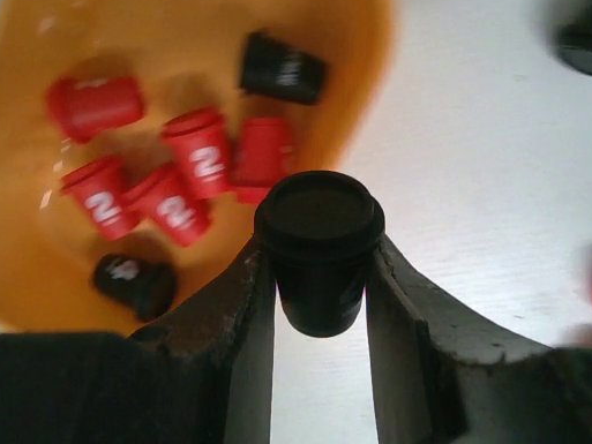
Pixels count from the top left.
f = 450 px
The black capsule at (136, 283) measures 1.0 inches across.
